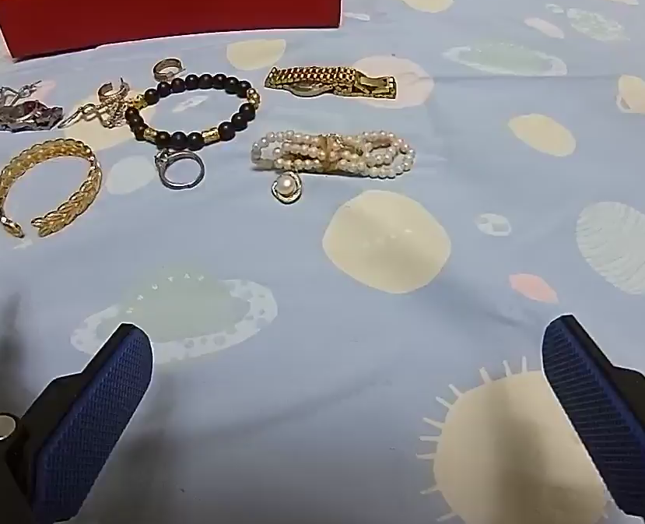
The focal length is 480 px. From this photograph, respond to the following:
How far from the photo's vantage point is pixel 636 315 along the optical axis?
154mm

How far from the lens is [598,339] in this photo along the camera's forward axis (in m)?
0.15

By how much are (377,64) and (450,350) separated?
165 mm

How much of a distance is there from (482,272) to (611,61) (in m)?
0.20

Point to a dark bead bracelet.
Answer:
(194, 108)

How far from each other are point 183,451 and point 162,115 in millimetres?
165

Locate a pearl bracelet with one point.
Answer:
(334, 151)

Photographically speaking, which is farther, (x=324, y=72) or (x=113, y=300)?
(x=324, y=72)

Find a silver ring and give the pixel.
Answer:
(178,169)

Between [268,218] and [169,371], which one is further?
[268,218]

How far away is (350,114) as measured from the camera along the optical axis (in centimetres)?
22.2

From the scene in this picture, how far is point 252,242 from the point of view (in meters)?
0.18

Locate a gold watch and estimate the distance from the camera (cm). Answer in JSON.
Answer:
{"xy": [330, 81], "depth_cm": 22.9}

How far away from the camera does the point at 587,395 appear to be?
86mm

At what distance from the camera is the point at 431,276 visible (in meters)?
0.17

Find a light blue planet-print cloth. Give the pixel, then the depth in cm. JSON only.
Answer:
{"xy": [576, 222], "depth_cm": 18.0}

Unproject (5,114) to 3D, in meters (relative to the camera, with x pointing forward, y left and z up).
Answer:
(0.228, 0.189, 0.078)

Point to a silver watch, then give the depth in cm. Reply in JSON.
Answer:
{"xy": [8, 112], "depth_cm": 22.9}

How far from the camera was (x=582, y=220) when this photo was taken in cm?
18.0

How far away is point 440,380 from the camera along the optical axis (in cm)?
14.7

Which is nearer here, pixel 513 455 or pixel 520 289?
pixel 513 455

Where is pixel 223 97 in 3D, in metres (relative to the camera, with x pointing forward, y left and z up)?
(0.233, 0.052, 0.083)

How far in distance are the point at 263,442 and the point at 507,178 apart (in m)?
0.14
